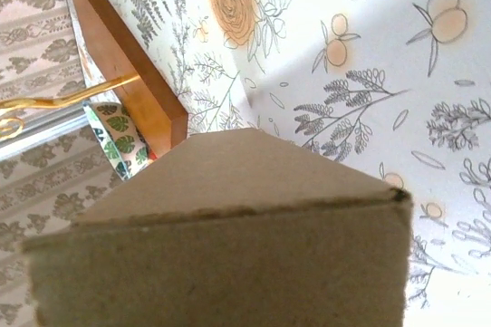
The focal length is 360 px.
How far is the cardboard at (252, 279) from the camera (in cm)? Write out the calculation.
Real size: about 5.1 cm
Edge pixels: (29, 279), (406, 279)
Size in pixels = 406 - 29 = 377 px
Depth = focal length * real size / size in pixels = 360 * 5.1 / 377 = 4.9 cm
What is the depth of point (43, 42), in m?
0.565
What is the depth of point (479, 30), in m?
0.099
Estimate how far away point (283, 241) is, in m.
0.047
